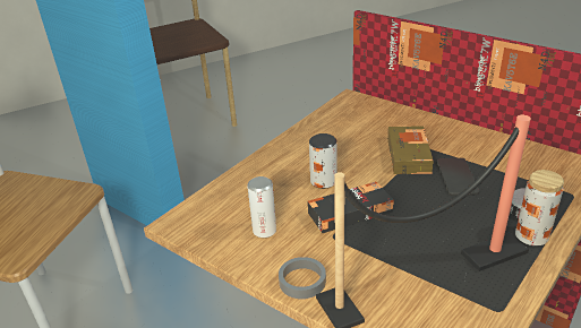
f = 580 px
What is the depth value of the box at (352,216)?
About 1.3 meters
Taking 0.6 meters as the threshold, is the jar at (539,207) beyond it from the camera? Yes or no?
Yes
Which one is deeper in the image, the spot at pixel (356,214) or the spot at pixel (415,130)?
The spot at pixel (415,130)
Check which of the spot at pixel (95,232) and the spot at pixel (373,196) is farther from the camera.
The spot at pixel (95,232)
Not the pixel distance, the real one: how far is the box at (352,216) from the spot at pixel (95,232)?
About 1.5 meters
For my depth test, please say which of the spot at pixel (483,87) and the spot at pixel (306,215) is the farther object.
The spot at pixel (483,87)
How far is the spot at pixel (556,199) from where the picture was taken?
About 1.1 meters
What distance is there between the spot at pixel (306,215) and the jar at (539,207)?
About 0.5 meters
